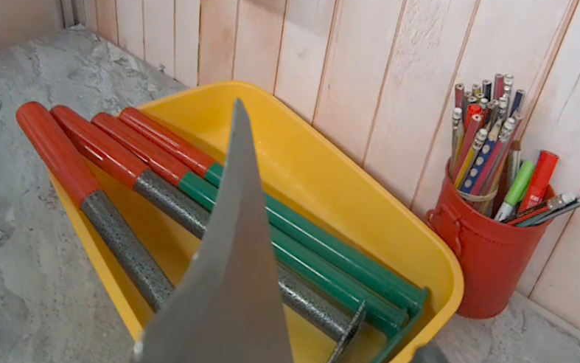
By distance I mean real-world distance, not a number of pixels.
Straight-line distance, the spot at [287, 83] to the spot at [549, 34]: 32 cm.
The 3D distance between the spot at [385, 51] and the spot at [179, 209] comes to 26 cm.
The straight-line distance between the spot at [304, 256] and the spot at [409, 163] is 18 cm.
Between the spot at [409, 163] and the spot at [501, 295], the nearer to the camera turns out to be the spot at [501, 295].
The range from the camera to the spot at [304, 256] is 45 cm.
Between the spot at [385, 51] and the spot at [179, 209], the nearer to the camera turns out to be the spot at [179, 209].
